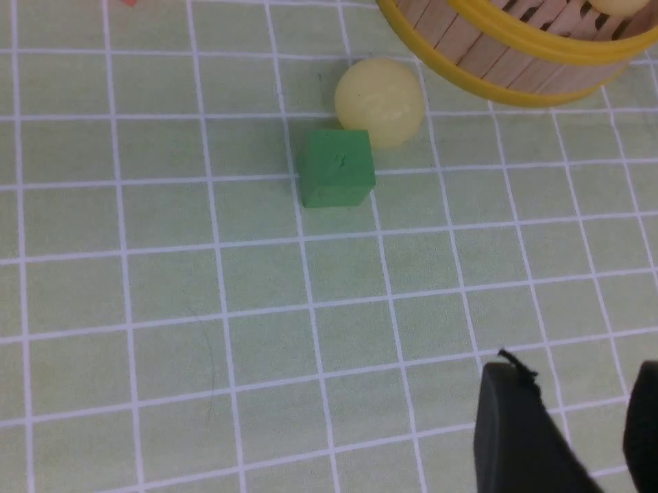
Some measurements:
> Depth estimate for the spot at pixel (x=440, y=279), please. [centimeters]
About 37.4 centimeters
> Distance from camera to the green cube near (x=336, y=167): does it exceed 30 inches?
No
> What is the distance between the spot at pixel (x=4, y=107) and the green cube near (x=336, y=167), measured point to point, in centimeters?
About 18.0 centimeters
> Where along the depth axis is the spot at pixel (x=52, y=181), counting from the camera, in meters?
About 0.332 meters
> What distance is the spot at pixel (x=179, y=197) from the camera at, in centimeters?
About 34.7 centimeters
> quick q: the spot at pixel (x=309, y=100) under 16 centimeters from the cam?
No
